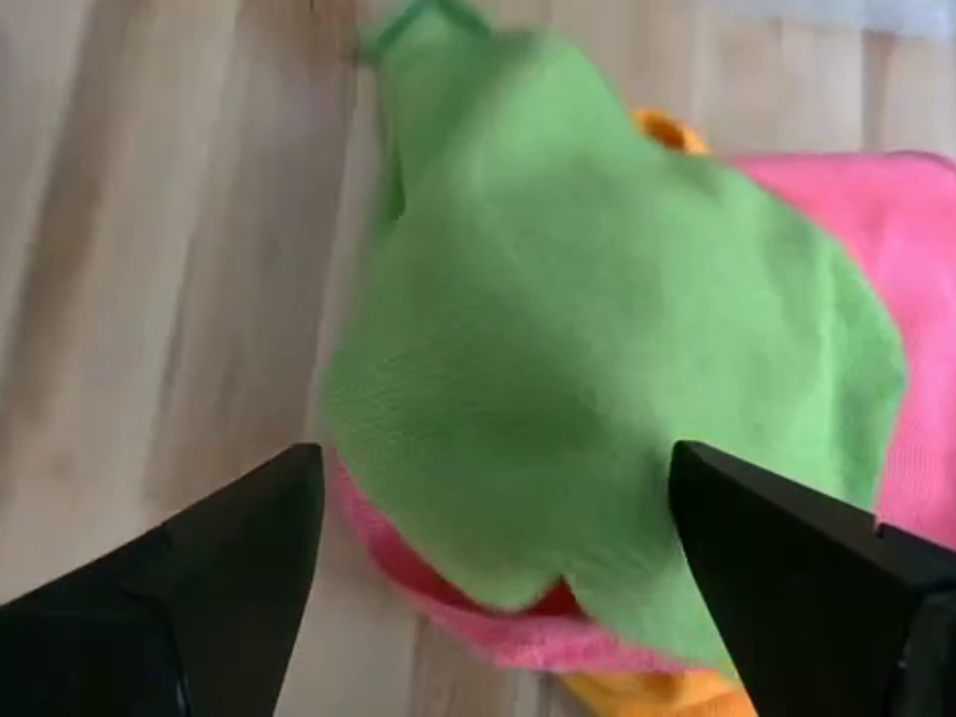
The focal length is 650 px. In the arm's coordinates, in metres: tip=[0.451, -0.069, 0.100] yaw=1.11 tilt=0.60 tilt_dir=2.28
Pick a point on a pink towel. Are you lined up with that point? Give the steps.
Pink towel: pixel (941, 299)
Going straight down, the gripper lands at: (473, 472)
Offset right in the image ≈ 0.218 m
Offset up in the image ≈ 0.070 m
Image right, in the arm's axes = (cos(yaw), sin(yaw)) = (cos(1.11), sin(1.11)) = (0.445, 0.896)
Image up, in the arm's axes = (-sin(yaw), cos(yaw)) = (-0.896, 0.445)
Move = offset right × image right + offset up × image up = 0.218 × (0.445, 0.896) + 0.070 × (-0.896, 0.445) = (0.034, 0.226) m
New position = tip + move = (0.451, -0.069) + (0.034, 0.226) = (0.485, 0.157) m
Distance to move = √(0.034² + 0.226²) = 0.229 m
Lined up (within 0.02 m)? 0.229 ≥ 0.02, so no
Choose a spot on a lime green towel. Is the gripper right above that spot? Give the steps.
Lime green towel: pixel (592, 339)
Going straight down, the gripper lands at: (473, 472)
Offset right in the image ≈ 0.018 m
Offset up in the image ≈ 0.024 m
Image right, in the arm's axes = (cos(yaw), sin(yaw)) = (cos(1.11), sin(1.11)) = (0.445, 0.896)
Image up, in the arm's axes = (-sin(yaw), cos(yaw)) = (-0.896, 0.445)
Move = offset right × image right + offset up × image up = 0.018 × (0.445, 0.896) + 0.024 × (-0.896, 0.445) = (-0.013, 0.027) m
New position = tip + move = (0.451, -0.069) + (-0.013, 0.027) = (0.438, -0.042) m
Distance to move = √((-0.013)² + 0.027²) = 0.030 m
Lined up (within 0.02 m)? 0.030 ≥ 0.02, so no
